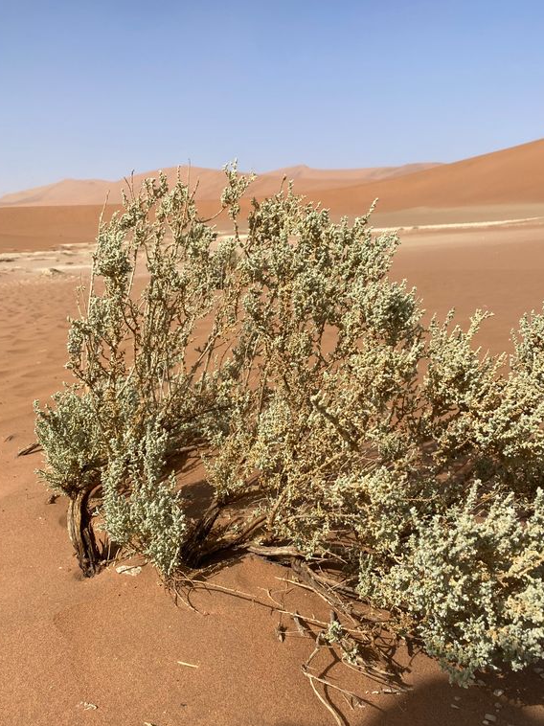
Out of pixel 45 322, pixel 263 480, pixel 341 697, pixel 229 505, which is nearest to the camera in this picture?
pixel 341 697

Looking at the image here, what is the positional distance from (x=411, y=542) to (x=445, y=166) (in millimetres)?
73053

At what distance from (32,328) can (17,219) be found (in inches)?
1804

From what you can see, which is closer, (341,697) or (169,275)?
(341,697)

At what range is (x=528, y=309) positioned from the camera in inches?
324

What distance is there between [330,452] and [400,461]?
0.90 feet

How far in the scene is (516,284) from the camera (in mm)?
10665

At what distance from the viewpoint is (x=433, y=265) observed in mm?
14707

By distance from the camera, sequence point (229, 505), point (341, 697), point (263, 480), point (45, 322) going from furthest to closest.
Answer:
point (45, 322) > point (229, 505) > point (263, 480) > point (341, 697)

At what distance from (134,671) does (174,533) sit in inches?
19.2

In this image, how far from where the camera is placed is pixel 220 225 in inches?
1400

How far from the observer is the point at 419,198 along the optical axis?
54447mm

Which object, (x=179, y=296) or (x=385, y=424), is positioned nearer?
(x=385, y=424)

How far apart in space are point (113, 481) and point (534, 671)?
1770 mm

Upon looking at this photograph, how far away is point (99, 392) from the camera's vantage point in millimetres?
2673

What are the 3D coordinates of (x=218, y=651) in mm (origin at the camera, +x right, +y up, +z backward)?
(-194, -1054, -2071)

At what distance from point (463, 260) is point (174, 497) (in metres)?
14.4

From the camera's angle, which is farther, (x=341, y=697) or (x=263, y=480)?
(x=263, y=480)

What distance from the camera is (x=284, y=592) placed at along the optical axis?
2357mm

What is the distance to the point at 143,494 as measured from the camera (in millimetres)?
2203

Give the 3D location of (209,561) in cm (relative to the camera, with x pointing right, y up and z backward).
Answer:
(-28, -87, -251)

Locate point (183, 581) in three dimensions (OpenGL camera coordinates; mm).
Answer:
(-365, -902, -2352)

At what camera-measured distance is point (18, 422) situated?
4460mm
